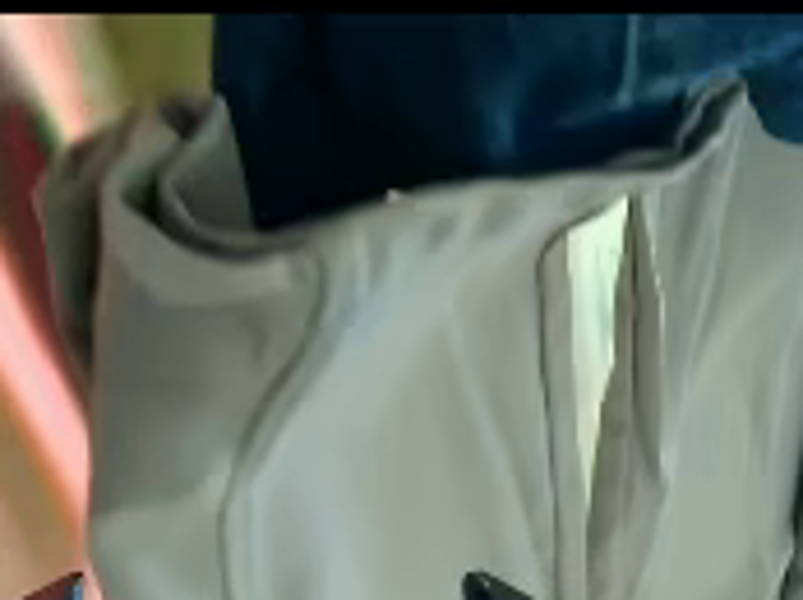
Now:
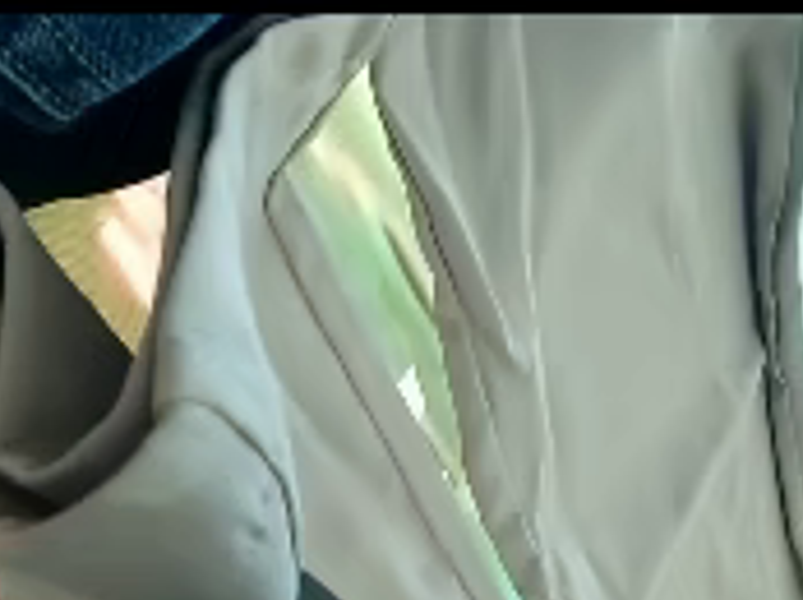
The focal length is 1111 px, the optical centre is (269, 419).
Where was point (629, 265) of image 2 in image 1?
[735, 421]
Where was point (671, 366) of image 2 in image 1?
[737, 526]
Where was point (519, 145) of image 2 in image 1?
[706, 279]
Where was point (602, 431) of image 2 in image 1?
[681, 565]
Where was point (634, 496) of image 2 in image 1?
out of view
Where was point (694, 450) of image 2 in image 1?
out of view
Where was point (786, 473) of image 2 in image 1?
out of view
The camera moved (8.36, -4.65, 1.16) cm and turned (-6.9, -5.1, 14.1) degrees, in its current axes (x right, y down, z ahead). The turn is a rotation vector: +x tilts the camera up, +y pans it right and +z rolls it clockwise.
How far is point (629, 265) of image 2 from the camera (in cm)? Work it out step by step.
Same point in image 1: (735, 421)
Lens distortion: small
Without the rotation = (735, 421) rotated by (6.9, 5.1, -14.1) degrees = (831, 152)
Parallax in x = 831 - 629 = 202 px
Pixels from centre = 831 - 269 = 562 px
Depth = (focal length * move right - pixels from centre * move ahead) / parallax = (1111 * 8.36 - 562 * 1.16) / 202 = (9287.96 - 651.92) / 202 = 8636.04 / 202 = 42.8 cm
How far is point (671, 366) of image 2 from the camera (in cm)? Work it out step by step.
Same point in image 1: (737, 526)
Lens distortion: small
Without the rotation = (737, 526) rotated by (6.9, 5.1, -14.1) degrees = (855, 260)
Parallax in x = 855 - 671 = 184 px
Pixels from centre = 855 - 269 = 586 px
Depth = (focal length * move right - pixels from centre * move ahead) / parallax = (1111 * 8.36 - 586 * 1.16) / 184 = (9287.96 - 679.76) / 184 = 8608.2 / 184 = 46.8 cm
